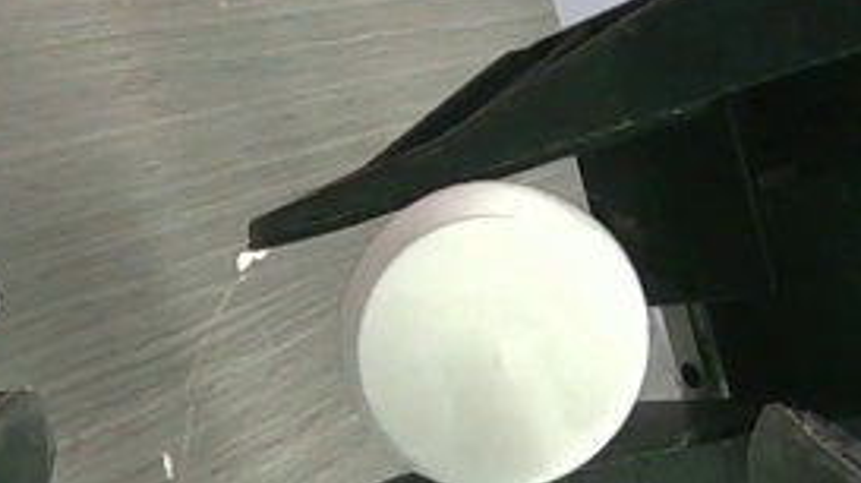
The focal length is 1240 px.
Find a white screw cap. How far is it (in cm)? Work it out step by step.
Position in the image: (493, 307)
Opposite edges: (345, 337), (648, 337)
Size in the image = 648 − 345 = 303 px
Real size ≈ 4.3 cm
Depth = focal length × real size ÷ size in the image = 1240 × 4.3 ÷ 303 = 17.6 cm
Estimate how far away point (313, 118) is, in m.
0.477
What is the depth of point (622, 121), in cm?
20.2
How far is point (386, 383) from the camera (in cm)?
17.3
